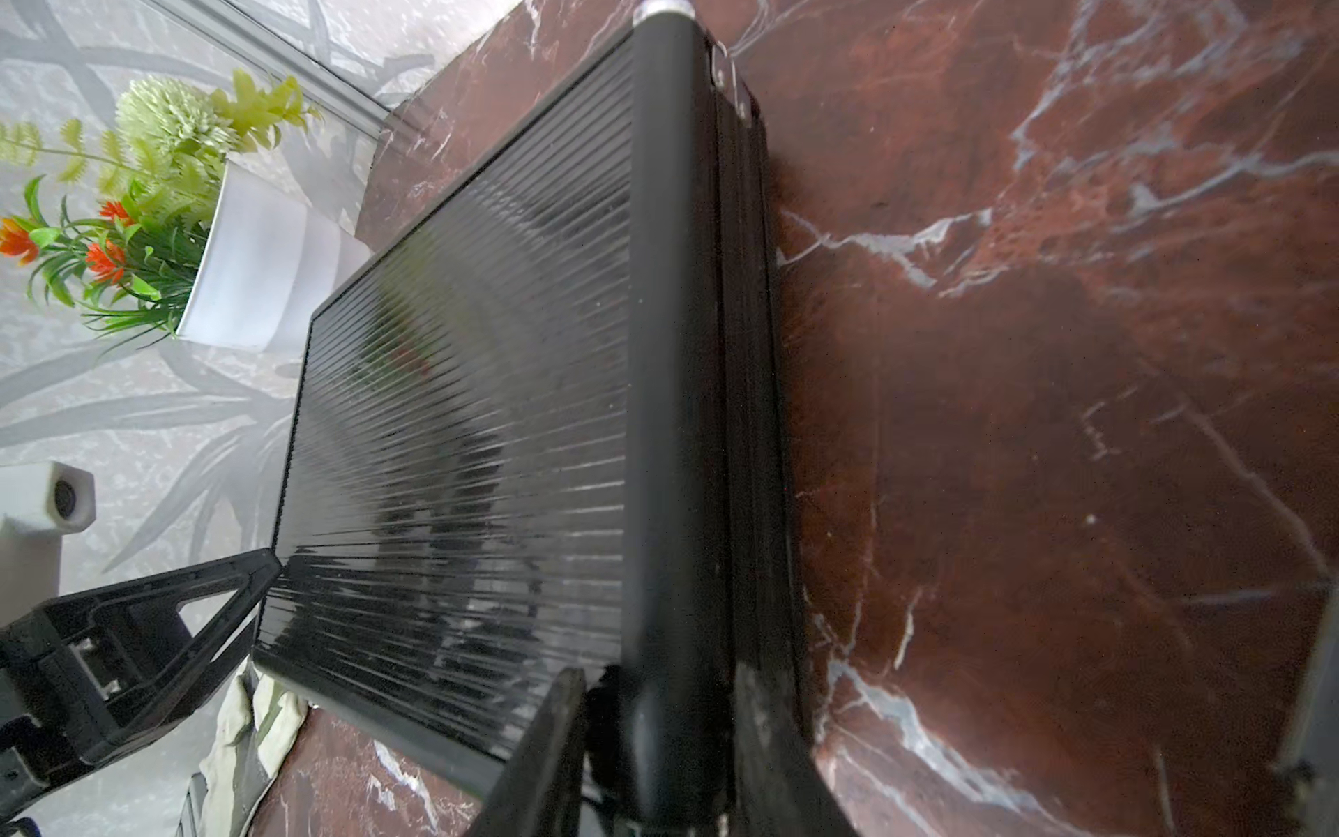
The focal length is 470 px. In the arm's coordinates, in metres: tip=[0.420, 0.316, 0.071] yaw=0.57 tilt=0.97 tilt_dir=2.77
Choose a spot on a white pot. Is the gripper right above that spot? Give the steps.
White pot: pixel (268, 268)
Going straight down, the gripper lands at: (657, 689)
Offset right in the image ≈ -0.325 m
Offset up in the image ≈ 0.206 m
Image right, in the arm's axes = (cos(yaw), sin(yaw)) = (cos(0.57), sin(0.57)) = (0.842, 0.540)
Image up, in the arm's axes = (-sin(yaw), cos(yaw)) = (-0.540, 0.842)
Move = offset right × image right + offset up × image up = -0.325 × (0.842, 0.540) + 0.206 × (-0.540, 0.842) = (-0.385, -0.002) m
Target = tip + move = (0.420, 0.316) + (-0.385, -0.002) = (0.035, 0.314) m
Distance to move = √((-0.385)² + (-0.002)²) = 0.385 m
Lined up (within 0.02 m)? 0.385 ≥ 0.02, so no
